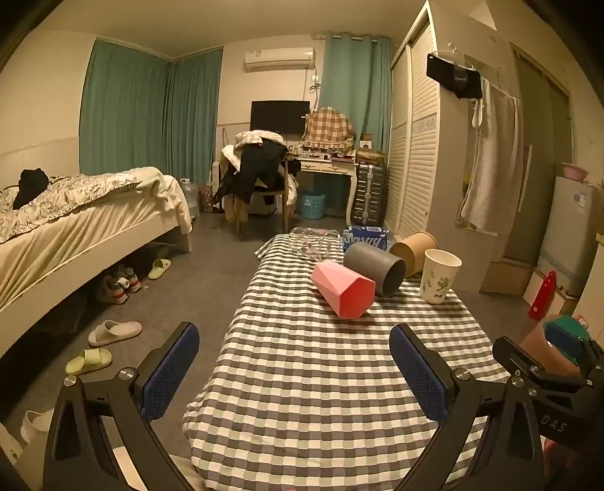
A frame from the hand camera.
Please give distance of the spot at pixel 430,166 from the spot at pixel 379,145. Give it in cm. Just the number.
136.8
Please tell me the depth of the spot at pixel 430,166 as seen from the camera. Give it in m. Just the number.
1.236
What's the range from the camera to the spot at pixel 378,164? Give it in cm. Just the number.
219.5
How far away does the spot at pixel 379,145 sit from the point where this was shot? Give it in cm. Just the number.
238.3
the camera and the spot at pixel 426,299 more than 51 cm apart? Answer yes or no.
No
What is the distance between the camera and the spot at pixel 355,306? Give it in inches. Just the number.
12.1
